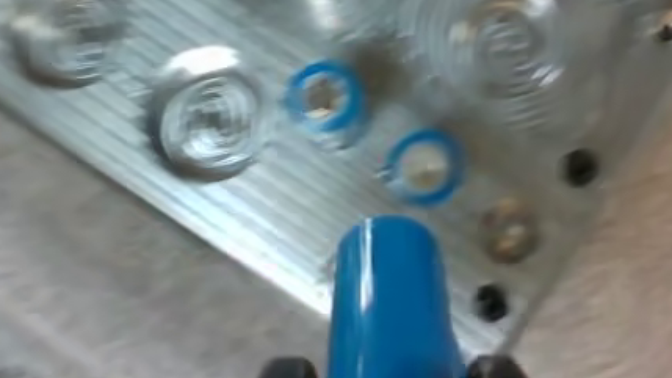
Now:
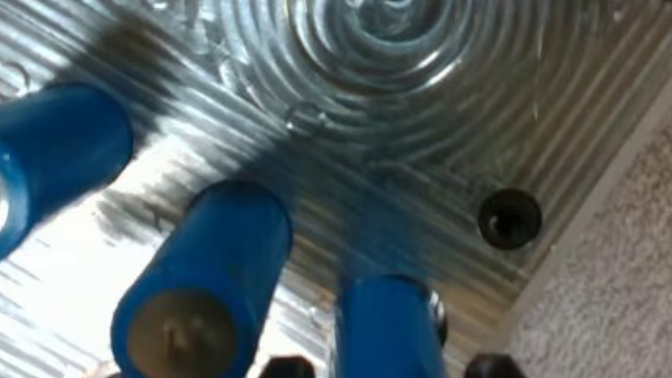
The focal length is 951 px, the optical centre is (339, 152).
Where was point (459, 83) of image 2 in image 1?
[554, 89]
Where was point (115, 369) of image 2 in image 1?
hidden
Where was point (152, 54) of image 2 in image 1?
[385, 71]
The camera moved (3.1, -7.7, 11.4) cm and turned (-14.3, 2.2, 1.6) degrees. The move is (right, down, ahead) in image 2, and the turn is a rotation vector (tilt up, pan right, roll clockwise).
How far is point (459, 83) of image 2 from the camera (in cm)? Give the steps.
In image 1: (554, 89)
Lens distortion: small
With the camera's turn undone = (554, 89) rotated by (14.3, -2.2, -1.6) degrees = (520, -163)
Shift in y = -163 - 83 = -246 px
Pixels from centre = -163 - 152 = -315 px
Depth = (focal length · move down - pixels from centre · move ahead) / shift = (951 · (-7.7) - (-315) · 11.4) / (-246) = (-7322.7 - (-3591)) / (-246) = -3731.7 / (-246) = 15.2 cm
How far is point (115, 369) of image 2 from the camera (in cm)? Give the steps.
In image 1: hidden, so can't triangulate
Estimated depth ≈ 16.5 cm
